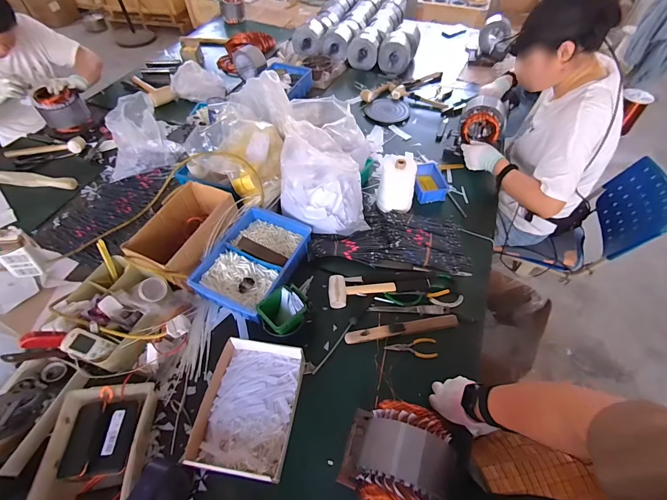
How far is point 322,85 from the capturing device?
1554 millimetres

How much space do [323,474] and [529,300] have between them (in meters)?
0.999

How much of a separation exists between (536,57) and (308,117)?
0.731m

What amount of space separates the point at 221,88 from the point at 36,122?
2.476 ft

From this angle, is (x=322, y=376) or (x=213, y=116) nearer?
(x=322, y=376)

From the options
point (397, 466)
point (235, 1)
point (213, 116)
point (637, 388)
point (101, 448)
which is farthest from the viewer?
point (235, 1)

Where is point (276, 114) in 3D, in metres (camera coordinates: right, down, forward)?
(-0.188, -0.448, 1.091)

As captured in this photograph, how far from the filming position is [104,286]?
79.4cm

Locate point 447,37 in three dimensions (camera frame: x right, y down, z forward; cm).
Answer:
(68.3, -128.0, 196.9)

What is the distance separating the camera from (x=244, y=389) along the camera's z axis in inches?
27.50

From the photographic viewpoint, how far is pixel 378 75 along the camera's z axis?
1.660 meters

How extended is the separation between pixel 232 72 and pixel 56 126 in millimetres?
775

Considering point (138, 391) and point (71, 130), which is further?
point (71, 130)

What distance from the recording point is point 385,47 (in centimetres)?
165.0

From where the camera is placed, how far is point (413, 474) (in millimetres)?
483

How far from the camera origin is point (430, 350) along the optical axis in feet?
2.581

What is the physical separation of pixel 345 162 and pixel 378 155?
475 mm

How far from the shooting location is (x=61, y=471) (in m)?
0.620

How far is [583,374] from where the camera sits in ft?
4.908

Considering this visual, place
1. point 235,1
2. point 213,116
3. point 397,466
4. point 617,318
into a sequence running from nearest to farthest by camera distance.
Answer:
point 397,466, point 213,116, point 617,318, point 235,1

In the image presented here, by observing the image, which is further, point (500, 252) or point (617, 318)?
point (617, 318)

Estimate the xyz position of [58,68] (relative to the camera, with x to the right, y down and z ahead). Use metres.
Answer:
(-1.231, -0.813, 1.509)

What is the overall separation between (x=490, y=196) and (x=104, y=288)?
116.5cm
